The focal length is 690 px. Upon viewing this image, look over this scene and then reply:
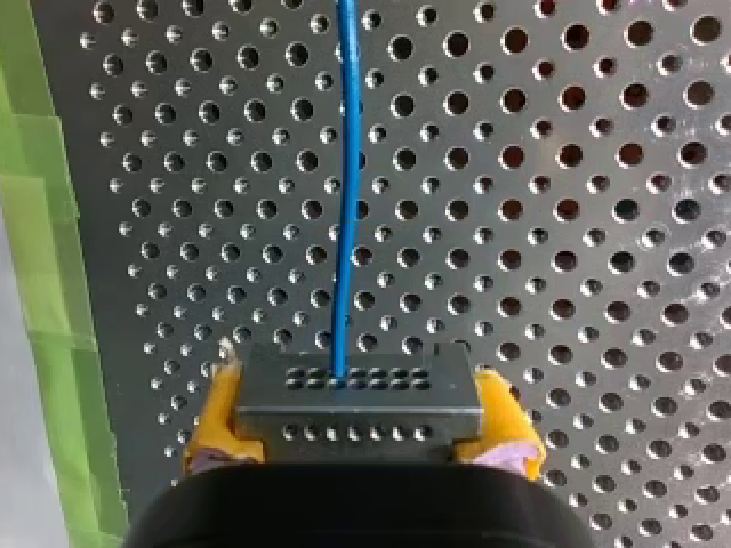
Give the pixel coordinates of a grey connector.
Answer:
[357, 389]

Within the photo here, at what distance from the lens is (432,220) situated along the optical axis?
0.274 m

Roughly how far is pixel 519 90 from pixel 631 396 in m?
0.130

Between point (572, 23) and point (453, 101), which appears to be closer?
point (572, 23)

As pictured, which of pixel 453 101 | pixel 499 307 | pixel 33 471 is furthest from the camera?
pixel 33 471

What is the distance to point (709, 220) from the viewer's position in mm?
249

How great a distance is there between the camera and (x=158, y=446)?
1.163 feet

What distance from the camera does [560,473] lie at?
305 millimetres

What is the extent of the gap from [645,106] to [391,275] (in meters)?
0.114

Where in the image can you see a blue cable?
[350,172]

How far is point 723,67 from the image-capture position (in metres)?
0.231

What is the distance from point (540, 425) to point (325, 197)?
133 millimetres

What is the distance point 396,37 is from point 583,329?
134mm

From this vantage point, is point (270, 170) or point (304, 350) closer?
point (270, 170)

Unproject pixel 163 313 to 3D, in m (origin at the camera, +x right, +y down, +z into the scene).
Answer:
(-0.096, 0.019, 0.322)

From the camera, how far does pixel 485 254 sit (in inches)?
10.77

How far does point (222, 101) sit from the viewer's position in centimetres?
27.7

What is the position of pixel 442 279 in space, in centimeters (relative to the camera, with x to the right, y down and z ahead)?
(3.1, 0.2, 28.3)

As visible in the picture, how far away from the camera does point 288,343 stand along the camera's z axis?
312mm
